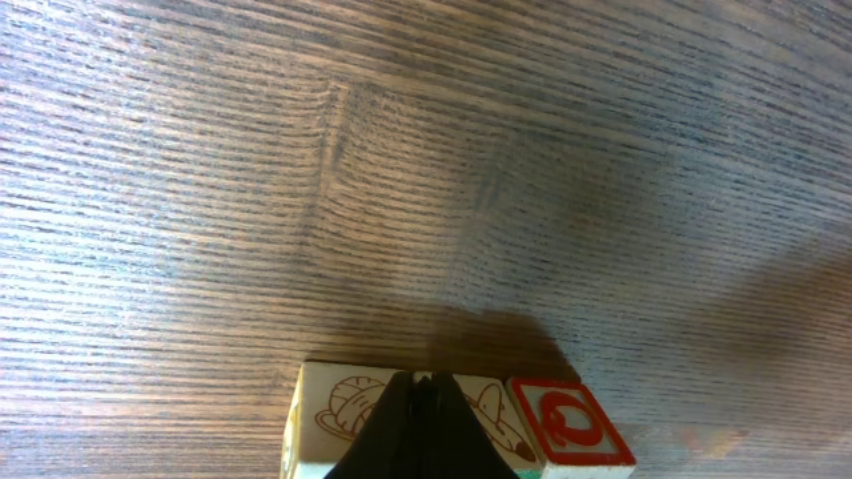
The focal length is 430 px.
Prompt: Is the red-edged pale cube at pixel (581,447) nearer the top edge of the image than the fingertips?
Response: No.

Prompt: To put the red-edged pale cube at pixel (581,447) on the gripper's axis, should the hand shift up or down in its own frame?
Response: It's down.

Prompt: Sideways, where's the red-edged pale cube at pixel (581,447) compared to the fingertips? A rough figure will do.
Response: Best guess: 4 cm to the right.

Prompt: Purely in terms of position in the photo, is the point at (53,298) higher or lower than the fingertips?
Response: In the photo, the point at (53,298) appears higher than the fingertips.

